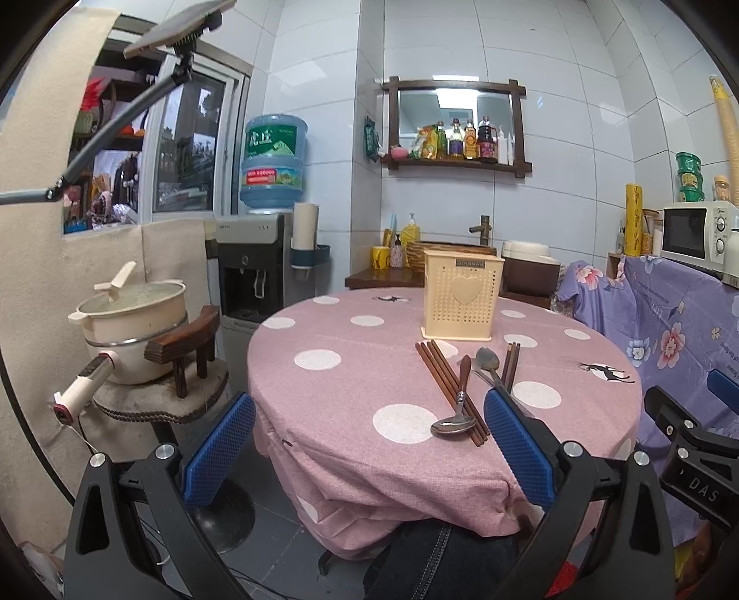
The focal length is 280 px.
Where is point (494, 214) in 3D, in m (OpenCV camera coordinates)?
(0.632, -0.487, 1.283)

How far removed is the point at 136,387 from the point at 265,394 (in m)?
0.377

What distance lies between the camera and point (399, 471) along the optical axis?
21.2 cm

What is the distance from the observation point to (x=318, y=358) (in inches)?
16.77

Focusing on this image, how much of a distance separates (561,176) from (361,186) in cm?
104.5

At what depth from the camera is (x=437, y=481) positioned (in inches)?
7.91

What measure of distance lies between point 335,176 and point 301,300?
0.541 metres

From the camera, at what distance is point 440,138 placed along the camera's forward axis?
118.7 centimetres

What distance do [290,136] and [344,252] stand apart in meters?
0.532

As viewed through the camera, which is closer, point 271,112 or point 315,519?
point 315,519

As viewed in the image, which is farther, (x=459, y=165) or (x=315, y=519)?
(x=459, y=165)

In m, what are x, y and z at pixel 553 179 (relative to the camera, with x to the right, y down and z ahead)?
(0.944, -0.675, 1.121)

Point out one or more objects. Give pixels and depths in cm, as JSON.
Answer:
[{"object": "pink table", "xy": [324, 393], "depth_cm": 33.3}, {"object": "cream utensil holder", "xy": [462, 300], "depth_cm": 48.4}]

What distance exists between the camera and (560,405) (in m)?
0.287

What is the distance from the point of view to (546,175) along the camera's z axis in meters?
1.128

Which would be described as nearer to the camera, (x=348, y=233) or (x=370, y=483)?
(x=370, y=483)

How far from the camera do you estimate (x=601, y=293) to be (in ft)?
2.519

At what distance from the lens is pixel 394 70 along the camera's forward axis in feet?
3.920
